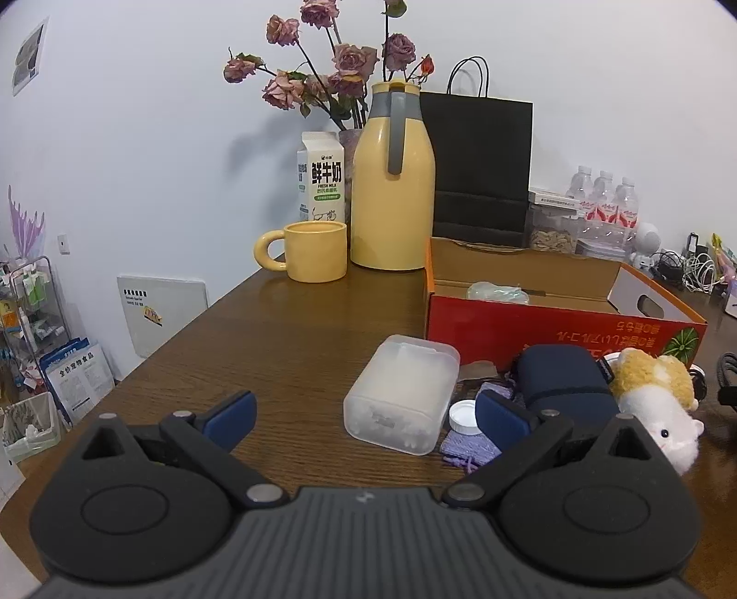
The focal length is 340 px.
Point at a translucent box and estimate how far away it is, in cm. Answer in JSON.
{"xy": [395, 406], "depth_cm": 20.2}
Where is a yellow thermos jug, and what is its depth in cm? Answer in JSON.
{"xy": [392, 202], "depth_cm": 50.7}
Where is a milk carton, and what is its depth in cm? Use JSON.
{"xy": [321, 167], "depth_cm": 58.4}
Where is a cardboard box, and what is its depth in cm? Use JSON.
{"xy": [594, 321], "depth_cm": 25.3}
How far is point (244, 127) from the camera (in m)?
0.74
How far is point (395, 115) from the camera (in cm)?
42.4
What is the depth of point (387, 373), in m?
0.23
